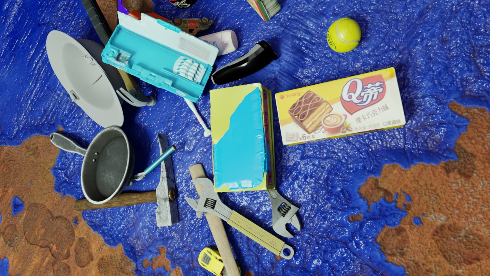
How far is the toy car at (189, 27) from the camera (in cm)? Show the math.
Edges: (166, 21), (212, 20)
Actual size across the line of sight: about 10.3 cm
Size in pixels = sqrt((212 - 166)^2 + (21 - 20)^2) = 46 px
Focal length: about 350 px
Depth = focal length * actual size / size in pixels = 350 * 10.3 / 46 = 78.4 cm
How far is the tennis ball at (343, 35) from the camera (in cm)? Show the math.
Edges: (343, 17), (343, 52)
Actual size across the line of sight: about 6.9 cm
Size in pixels = 52 - 17 = 35 px
Depth = focal length * actual size / size in pixels = 350 * 6.9 / 35 = 69.0 cm
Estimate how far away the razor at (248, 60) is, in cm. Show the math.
Edges: (215, 84), (271, 47)
Actual size across the line of sight: about 14.8 cm
Size in pixels = sqrt((271 - 215)^2 + (84 - 47)^2) = 67 px
Depth = focal length * actual size / size in pixels = 350 * 14.8 / 67 = 77.3 cm
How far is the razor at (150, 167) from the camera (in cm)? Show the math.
Edges: (129, 185), (176, 147)
Actual size across the line of sight: about 14.0 cm
Size in pixels = sqrt((176 - 129)^2 + (185 - 147)^2) = 60 px
Depth = focal length * actual size / size in pixels = 350 * 14.0 / 60 = 81.7 cm
